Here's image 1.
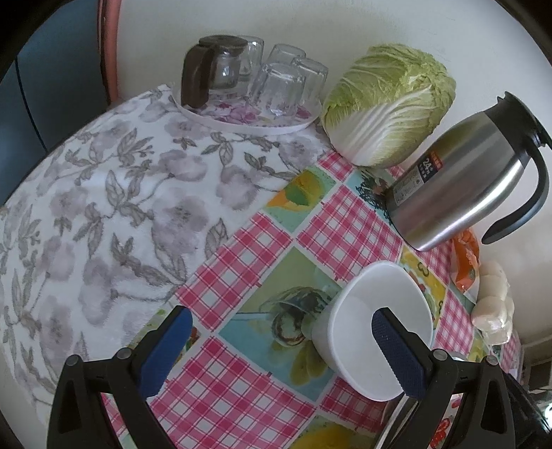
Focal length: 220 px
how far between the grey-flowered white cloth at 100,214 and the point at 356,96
32.3 centimetres.
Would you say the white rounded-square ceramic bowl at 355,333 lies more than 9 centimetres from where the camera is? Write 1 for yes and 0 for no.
1
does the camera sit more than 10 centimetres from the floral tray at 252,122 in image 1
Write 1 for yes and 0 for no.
1
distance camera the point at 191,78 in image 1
22.8 centimetres.
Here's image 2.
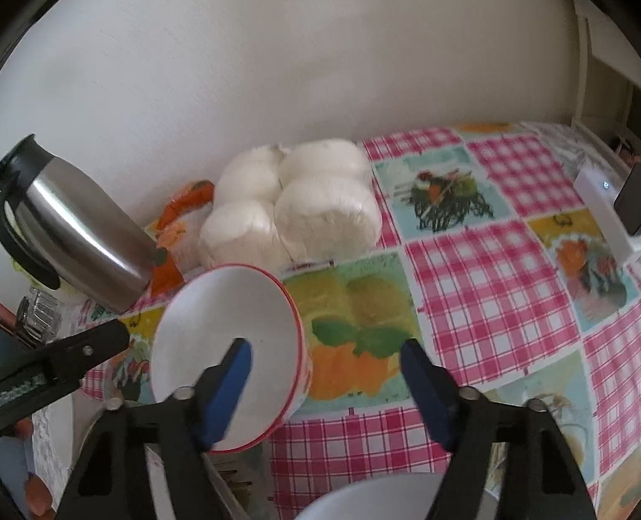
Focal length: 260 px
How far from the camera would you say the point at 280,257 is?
19.4 centimetres.
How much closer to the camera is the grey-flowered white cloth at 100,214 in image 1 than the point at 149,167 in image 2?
14.5 centimetres.
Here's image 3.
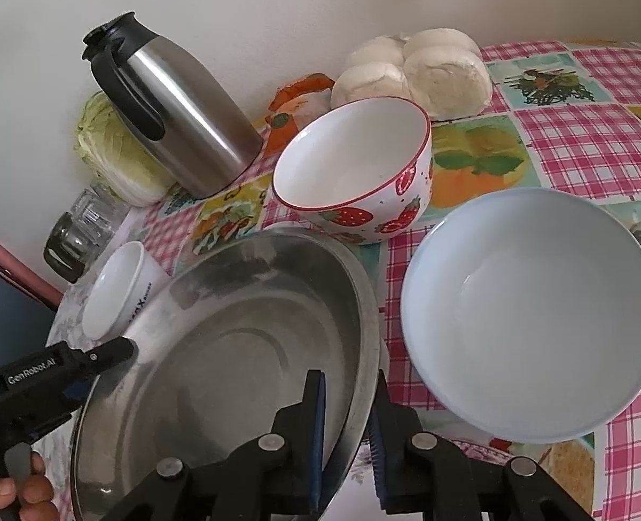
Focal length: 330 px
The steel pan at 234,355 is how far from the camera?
18.4 centimetres.
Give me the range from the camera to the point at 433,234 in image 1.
24.4 centimetres.
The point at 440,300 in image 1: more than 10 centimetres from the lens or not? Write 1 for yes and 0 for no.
1
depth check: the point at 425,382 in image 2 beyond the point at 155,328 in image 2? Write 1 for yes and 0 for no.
0
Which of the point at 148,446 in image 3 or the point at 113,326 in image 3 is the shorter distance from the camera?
The point at 148,446 in image 3.
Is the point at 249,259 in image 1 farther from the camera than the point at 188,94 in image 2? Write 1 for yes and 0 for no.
0
